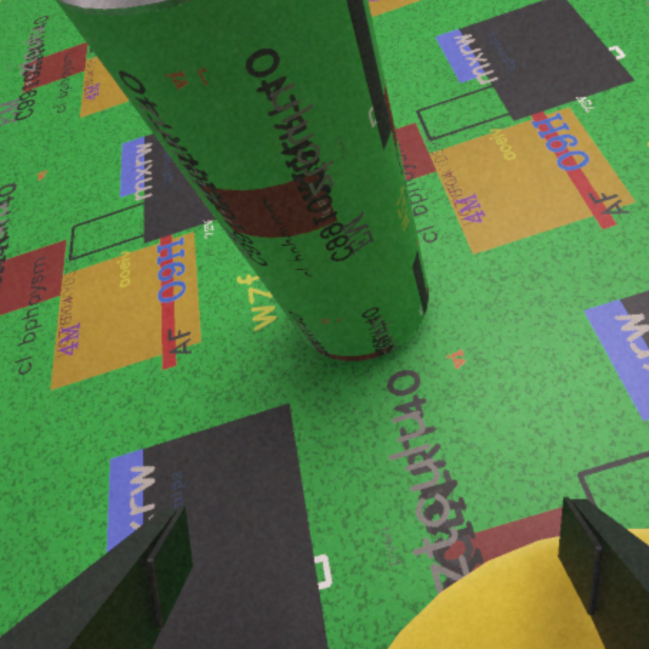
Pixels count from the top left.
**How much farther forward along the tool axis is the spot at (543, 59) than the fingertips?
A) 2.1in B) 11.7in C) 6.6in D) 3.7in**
C

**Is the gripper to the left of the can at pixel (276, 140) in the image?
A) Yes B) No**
B

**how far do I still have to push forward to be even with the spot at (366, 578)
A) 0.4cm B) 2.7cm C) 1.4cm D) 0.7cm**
B

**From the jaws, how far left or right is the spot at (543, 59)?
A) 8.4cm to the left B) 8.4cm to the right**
B

